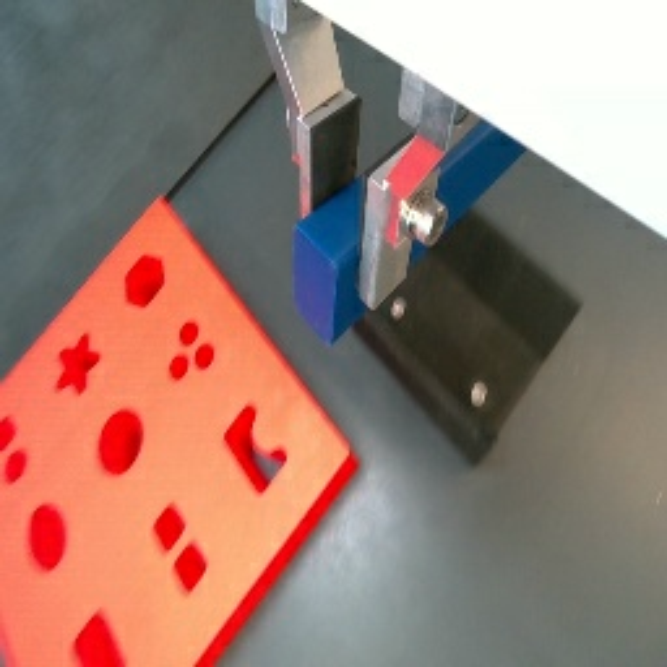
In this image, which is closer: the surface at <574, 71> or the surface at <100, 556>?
the surface at <574, 71>
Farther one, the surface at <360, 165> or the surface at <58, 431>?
the surface at <360, 165>
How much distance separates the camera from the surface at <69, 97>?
about 35.1 cm
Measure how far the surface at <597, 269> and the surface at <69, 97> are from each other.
about 44.7 cm
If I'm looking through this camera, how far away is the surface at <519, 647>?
about 25.4 cm
